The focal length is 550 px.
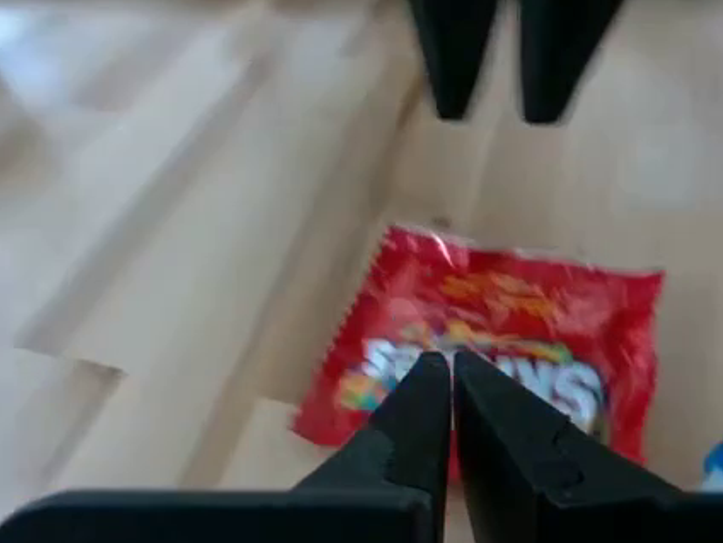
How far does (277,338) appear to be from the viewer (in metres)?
0.162

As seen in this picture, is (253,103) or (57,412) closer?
(57,412)

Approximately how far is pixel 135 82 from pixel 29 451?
0.655 ft

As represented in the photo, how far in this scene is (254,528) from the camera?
3.5 centimetres

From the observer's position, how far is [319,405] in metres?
0.141

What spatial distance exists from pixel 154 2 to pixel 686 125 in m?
0.321

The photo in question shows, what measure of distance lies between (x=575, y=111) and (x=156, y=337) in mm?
173

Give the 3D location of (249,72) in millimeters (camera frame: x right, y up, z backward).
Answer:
(-54, 97, -275)

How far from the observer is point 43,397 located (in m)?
0.163

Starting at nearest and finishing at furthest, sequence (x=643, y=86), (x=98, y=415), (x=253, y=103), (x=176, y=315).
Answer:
(x=98, y=415) < (x=176, y=315) < (x=643, y=86) < (x=253, y=103)

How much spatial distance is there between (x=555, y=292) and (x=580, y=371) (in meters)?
0.024

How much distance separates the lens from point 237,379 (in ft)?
0.509

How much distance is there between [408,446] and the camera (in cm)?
6.7

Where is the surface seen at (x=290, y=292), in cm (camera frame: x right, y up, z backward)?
(-2.2, -0.7, -17.4)

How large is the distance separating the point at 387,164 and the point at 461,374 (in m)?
0.131

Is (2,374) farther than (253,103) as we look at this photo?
No

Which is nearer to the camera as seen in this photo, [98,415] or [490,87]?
[98,415]

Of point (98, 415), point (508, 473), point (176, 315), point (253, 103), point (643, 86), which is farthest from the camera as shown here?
point (253, 103)

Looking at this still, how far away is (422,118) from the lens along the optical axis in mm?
226

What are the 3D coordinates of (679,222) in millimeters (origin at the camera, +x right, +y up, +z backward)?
(99, 15, -165)

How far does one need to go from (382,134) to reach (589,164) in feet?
0.265

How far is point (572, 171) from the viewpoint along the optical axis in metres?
0.189

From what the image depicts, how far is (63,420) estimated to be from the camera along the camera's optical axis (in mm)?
156
